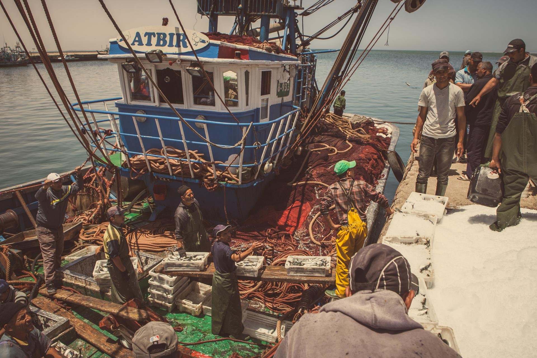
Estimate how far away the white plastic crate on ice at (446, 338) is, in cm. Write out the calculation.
Opposite edges: (422, 325), (460, 353)
Actual span ≈ 35.1 cm
Apparent span = √((460 − 422)² + (353 − 325)²) = 47 px
Focal length ≈ 330 px
Depth = focal length × actual span / apparent span = 330 × 35.1 / 47 = 246.4 cm
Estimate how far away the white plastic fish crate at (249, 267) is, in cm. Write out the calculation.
Opposite edges: (235, 264), (263, 264)
Actual span ≈ 36.4 cm
Apparent span = 263 − 235 = 28 px
Depth = focal length × actual span / apparent span = 330 × 36.4 / 28 = 429.0 cm
